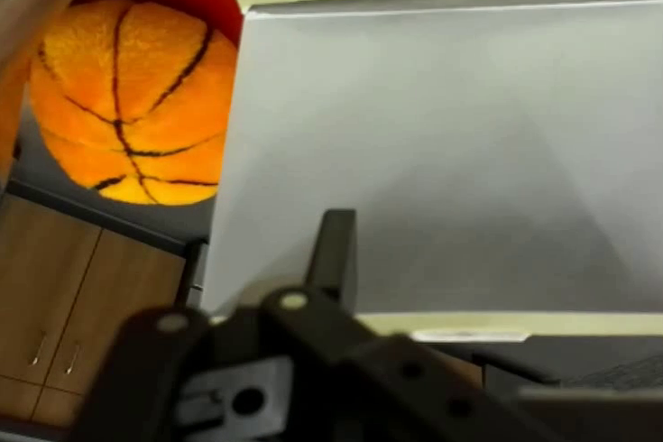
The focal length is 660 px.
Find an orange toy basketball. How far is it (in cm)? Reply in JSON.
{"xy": [133, 69], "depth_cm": 37.5}
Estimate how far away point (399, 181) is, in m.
0.197
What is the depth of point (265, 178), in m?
0.200
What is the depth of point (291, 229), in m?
0.192
